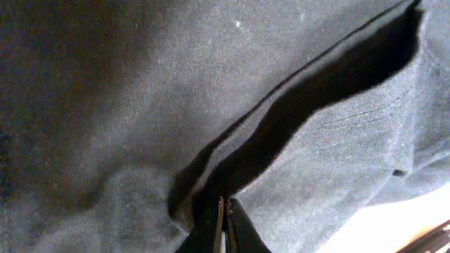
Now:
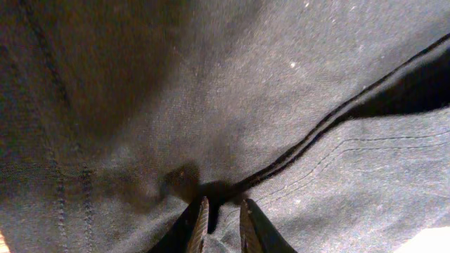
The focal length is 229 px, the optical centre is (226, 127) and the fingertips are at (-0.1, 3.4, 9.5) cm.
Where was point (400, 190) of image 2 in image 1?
[351, 165]
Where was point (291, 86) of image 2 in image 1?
[238, 49]
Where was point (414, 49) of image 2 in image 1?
[350, 25]
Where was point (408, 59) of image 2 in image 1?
[346, 34]
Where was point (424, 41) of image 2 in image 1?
[357, 18]
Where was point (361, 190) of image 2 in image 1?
[316, 165]
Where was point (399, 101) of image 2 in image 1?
[341, 72]
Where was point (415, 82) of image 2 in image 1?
[354, 57]
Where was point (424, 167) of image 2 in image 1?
[373, 140]
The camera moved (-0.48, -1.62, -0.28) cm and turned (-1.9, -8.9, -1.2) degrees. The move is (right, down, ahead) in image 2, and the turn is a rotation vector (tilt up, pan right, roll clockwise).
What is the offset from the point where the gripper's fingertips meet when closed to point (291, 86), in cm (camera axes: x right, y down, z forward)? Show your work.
Same point in image 1: (238, 49)
Lens distortion: small
With the camera's turn undone = (238, 49) rotated by (1.9, 8.9, 1.2) degrees = (276, 39)
Parallax in y = 39 - 86 = -47 px
Pixels from centre = 39 - 127 = -88 px
Depth = (focal length × move down - pixels from centre × move ahead) / parallax = (229 × (-1.62) - (-88) × (-0.28)) / (-47) = (-370.98 - 24.64) / (-47) = -395.62 / (-47) = 8.4 cm
Right of the camera = (x - centre x) × depth / focal length = (291 - 226) × 8.4 / 229 = 2.4 cm
Down from the camera = (y - centre y) × depth / focal length = (86 - 127) × 8.4 / 229 = -1.5 cm
From the fingertips = (right, down, depth) - fingertips = (2.4, -1.5, 8.4) - (-0.1, 3.4, 9.5) = (2.5, -4.9, -1.1) cm
Between the fingers? no
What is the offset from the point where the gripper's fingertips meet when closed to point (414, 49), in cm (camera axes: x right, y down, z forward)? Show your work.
Same point in image 1: (350, 25)
Lens distortion: small
With the camera's turn undone = (350, 25) rotated by (1.9, 8.9, 1.2) degrees = (406, 7)
Parallax in y = 7 - 49 = -42 px
Pixels from centre = 7 - 127 = -120 px
Depth = (focal length × move down - pixels from centre × move ahead) / parallax = (229 × (-1.62) - (-120) × (-0.28)) / (-42) = (-370.98 - 33.6) / (-42) = -404.58 / (-42) = 9.6 cm
Right of the camera = (x - centre x) × depth / focal length = (414 - 226) × 9.6 / 229 = 7.9 cm
Down from the camera = (y - centre y) × depth / focal length = (49 - 127) × 9.6 / 229 = -3.3 cm
From the fingertips = (right, down, depth) - fingertips = (7.9, -3.3, 9.6) - (-0.1, 3.4, 9.5) = (8.0, -6.7, 0.1) cm
Between the fingers? no
